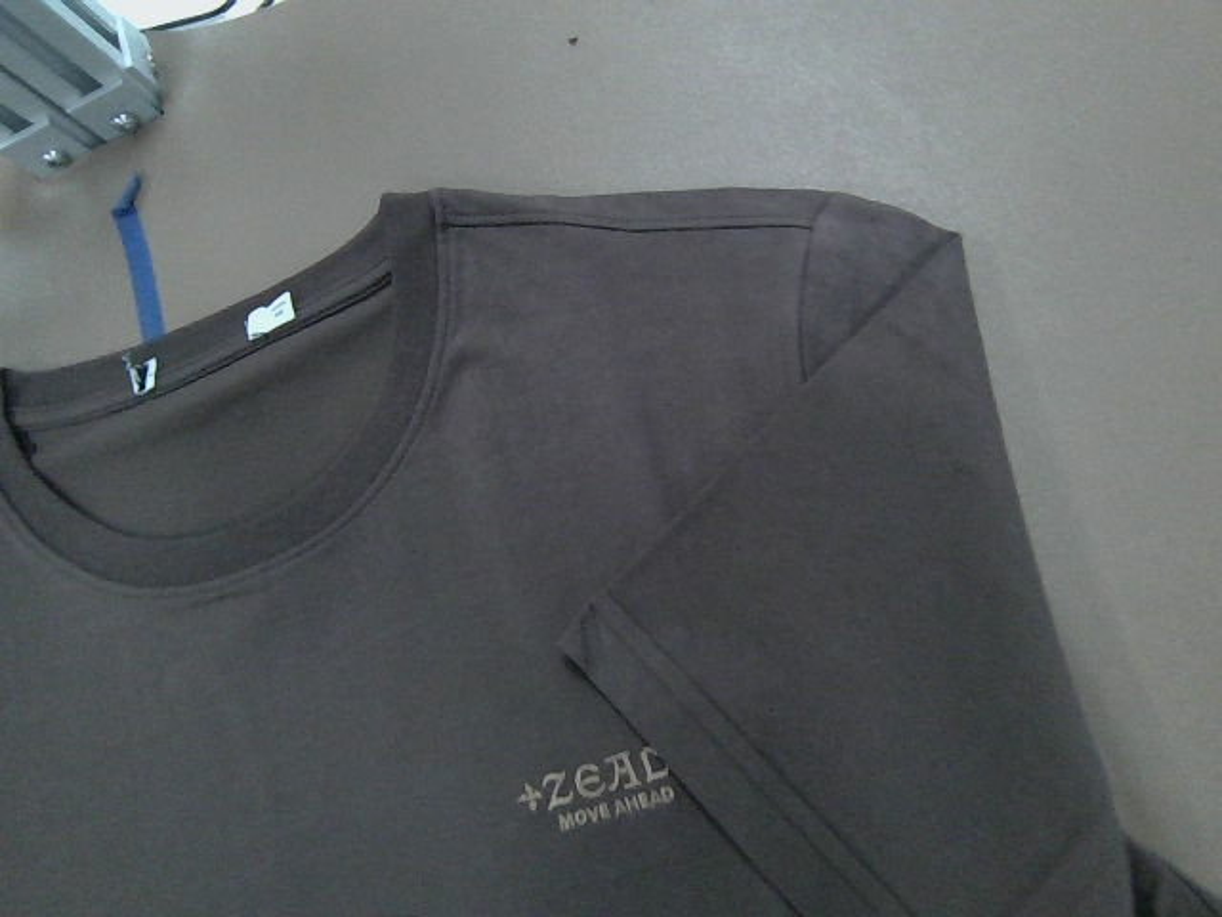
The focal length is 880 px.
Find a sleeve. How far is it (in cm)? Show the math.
Location: (829, 644)
Opposite edges: (579, 666), (1027, 544)
Size in pixels = sqrt((1027 - 579)^2 + (666 - 544)^2) = 464 px
Physical size: about 13.3 cm
Depth = focal length * physical size / size in pixels = 880 * 13.3 / 464 = 25.2 cm
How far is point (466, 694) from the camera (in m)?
0.275
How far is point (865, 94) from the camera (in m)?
0.290
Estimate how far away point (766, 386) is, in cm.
27.4
